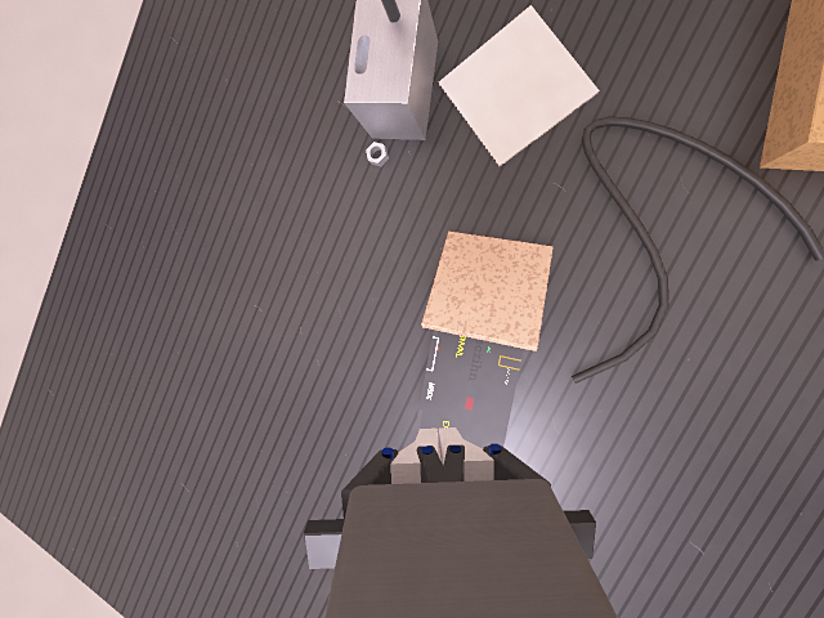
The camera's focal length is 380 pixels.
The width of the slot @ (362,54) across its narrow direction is 9 mm.
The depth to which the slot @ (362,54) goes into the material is 10 mm.
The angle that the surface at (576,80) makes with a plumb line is 90°.
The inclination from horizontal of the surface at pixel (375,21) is 0°.
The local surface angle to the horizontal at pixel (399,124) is 90°.
